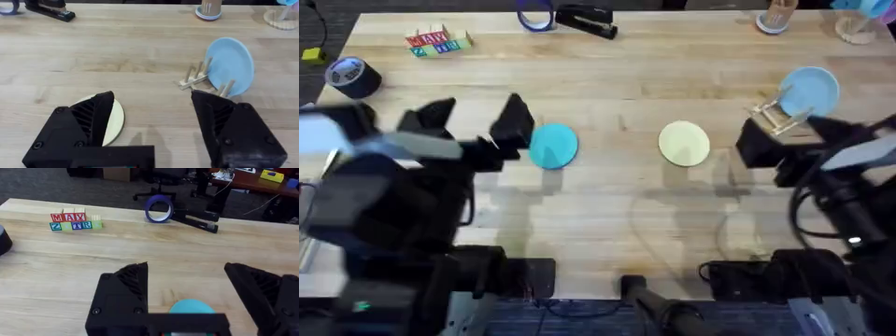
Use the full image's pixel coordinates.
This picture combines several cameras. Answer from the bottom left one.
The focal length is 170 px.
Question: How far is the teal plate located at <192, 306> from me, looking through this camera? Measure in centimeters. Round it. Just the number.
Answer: 38

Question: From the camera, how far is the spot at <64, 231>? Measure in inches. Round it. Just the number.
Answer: 21

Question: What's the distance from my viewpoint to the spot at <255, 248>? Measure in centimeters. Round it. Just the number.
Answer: 57

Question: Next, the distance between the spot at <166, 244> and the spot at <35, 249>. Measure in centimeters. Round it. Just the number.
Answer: 37

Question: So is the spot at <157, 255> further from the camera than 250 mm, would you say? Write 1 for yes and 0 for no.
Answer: 1

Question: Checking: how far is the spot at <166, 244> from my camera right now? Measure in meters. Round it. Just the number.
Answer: 0.54

